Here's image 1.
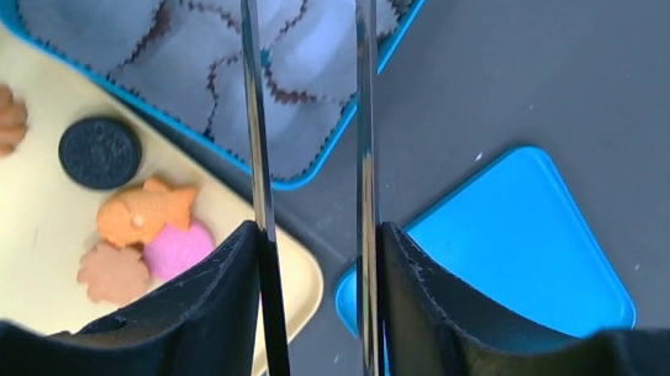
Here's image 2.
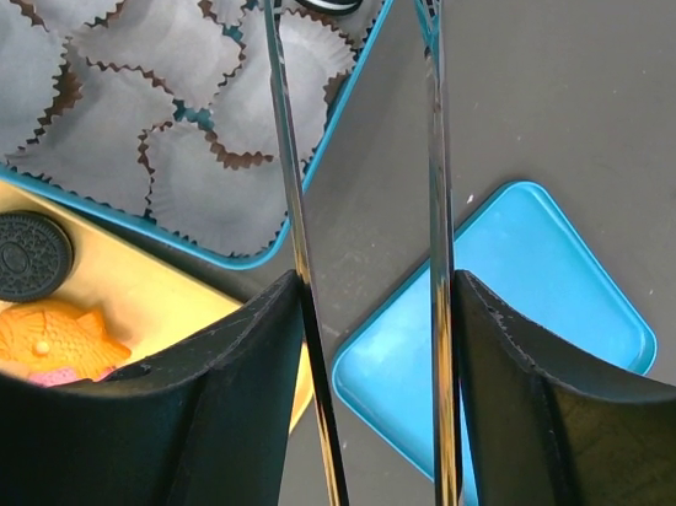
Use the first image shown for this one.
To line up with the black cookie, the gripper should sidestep left.
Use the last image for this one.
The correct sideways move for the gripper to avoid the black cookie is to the right.
